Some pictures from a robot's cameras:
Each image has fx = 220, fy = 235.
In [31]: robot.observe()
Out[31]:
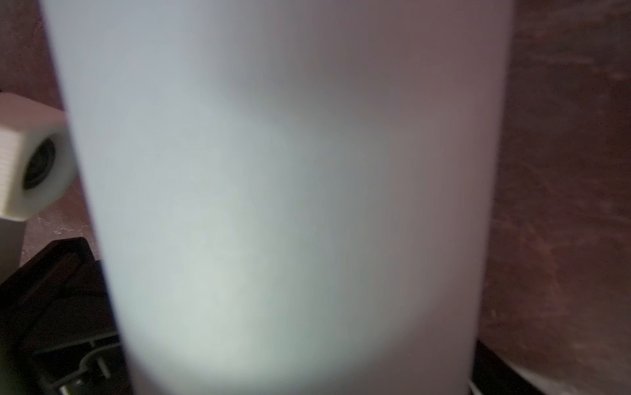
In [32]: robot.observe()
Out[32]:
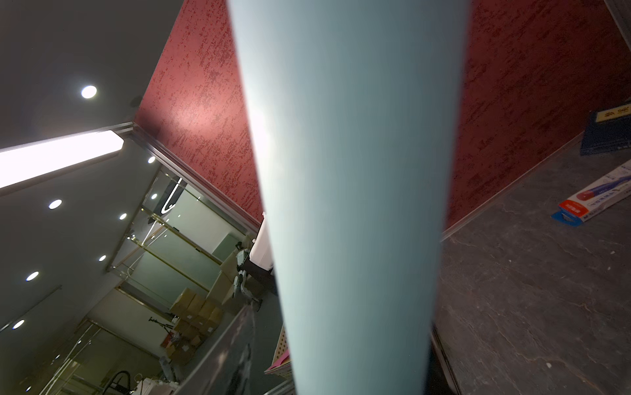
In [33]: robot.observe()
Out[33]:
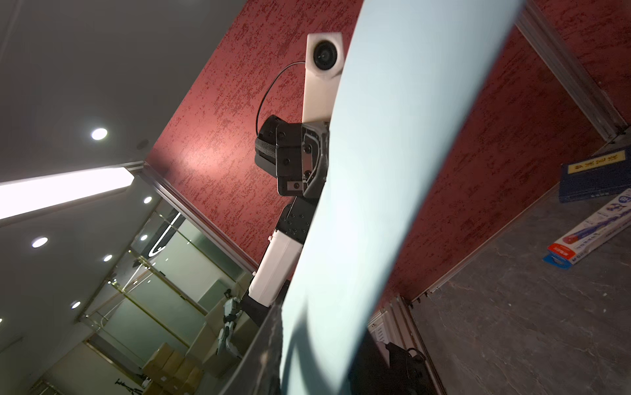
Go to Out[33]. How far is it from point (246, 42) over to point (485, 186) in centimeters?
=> 80.7 cm
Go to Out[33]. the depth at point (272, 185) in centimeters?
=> 72.1 cm
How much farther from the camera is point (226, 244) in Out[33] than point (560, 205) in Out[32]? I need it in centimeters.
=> 28.8 cm
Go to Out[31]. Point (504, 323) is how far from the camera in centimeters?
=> 8.5 cm
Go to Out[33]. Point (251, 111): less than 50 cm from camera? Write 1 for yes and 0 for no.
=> 0
